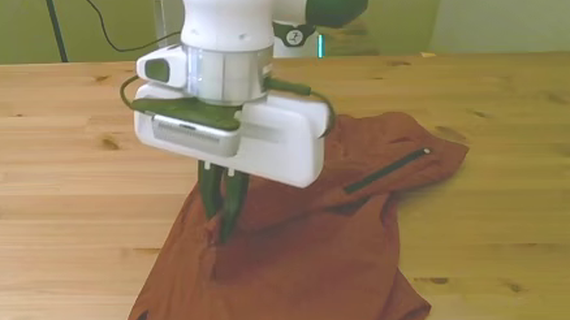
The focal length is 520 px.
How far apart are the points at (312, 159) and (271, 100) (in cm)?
6.3
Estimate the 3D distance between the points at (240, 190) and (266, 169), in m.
0.05
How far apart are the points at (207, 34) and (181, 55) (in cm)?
3.8
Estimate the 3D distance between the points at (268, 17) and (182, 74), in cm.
9.3
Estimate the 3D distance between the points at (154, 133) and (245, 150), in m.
0.10
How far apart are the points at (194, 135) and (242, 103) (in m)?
0.07
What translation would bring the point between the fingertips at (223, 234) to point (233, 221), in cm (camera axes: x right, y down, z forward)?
1.1, -1.9, -1.9
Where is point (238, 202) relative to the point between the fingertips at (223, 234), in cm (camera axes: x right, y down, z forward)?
1.6, -4.1, -2.8
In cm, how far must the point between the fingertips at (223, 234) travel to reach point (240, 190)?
6.9
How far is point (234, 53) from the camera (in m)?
0.44
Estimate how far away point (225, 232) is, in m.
0.54
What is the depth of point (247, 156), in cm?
48.7
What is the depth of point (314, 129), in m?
0.45
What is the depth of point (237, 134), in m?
0.49
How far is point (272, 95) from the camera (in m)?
0.47
